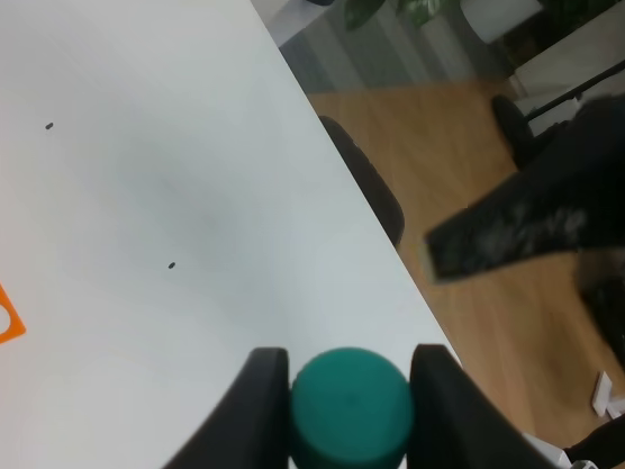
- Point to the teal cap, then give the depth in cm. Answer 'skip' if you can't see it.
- (352, 411), 11 cm
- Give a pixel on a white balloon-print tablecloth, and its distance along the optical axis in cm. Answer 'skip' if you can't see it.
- skip
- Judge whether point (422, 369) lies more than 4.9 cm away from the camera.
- yes
